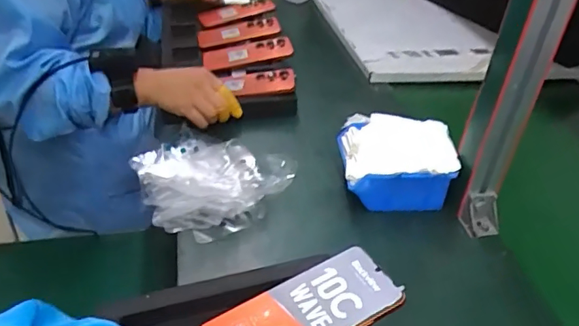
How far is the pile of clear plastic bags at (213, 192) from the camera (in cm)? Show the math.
Opposite edges: (130, 163), (262, 206)
Actual span: about 18.6 cm
Apparent span = sqrt((262 - 130)^2 + (206 - 163)^2) = 139 px
Focal length: about 500 px
Depth = focal length * actual span / apparent span = 500 * 18.6 / 139 = 66.9 cm
